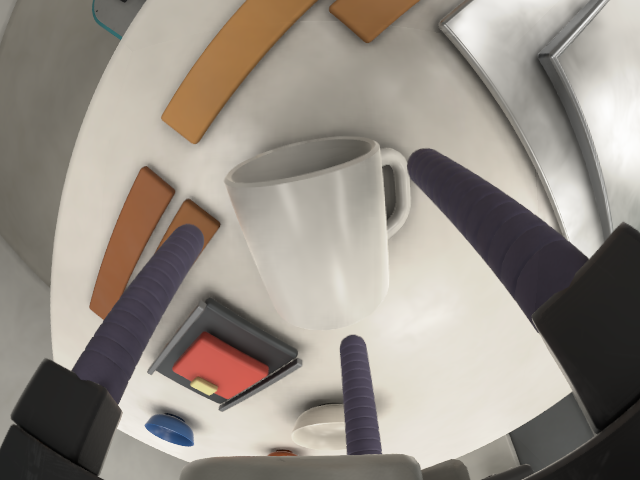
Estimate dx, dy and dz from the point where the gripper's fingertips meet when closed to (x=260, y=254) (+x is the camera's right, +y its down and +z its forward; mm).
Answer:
(-30, -1, -3)

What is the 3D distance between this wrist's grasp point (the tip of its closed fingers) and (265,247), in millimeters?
28

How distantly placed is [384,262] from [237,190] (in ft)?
0.288

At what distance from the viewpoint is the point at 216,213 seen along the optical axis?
205 millimetres

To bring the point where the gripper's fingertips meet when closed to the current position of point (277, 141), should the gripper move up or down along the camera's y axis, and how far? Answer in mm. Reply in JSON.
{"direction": "up", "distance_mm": 75}

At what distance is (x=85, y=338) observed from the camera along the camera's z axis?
30.0 centimetres

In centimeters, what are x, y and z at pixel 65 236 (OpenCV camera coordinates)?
(-27.7, -0.4, 21.4)

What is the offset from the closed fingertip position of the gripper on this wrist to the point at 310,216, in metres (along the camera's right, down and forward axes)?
(-0.004, -0.018, -0.026)

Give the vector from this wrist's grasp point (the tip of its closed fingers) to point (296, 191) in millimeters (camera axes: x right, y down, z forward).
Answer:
(-10, -27, -32)

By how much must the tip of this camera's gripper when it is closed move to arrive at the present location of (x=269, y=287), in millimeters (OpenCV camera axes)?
(-29, 19, 13)

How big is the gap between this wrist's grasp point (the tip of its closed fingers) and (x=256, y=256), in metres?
0.034

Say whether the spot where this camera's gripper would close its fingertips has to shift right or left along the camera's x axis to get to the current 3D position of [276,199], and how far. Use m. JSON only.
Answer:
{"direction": "left", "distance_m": 0.018}

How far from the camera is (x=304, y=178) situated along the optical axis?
107mm

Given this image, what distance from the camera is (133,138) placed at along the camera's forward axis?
0.172 metres

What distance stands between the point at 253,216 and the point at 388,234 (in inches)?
4.10

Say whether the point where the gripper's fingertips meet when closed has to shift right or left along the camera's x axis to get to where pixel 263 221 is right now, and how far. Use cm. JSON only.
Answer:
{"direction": "left", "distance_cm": 2.5}

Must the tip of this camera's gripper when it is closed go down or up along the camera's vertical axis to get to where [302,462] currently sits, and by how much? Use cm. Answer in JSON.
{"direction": "down", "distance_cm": 2.4}

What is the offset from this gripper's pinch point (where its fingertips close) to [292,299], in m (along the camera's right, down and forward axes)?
(-0.015, 0.023, 0.004)

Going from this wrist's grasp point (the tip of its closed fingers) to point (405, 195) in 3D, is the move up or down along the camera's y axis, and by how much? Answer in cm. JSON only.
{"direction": "up", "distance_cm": 3.9}

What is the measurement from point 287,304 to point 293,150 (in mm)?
99
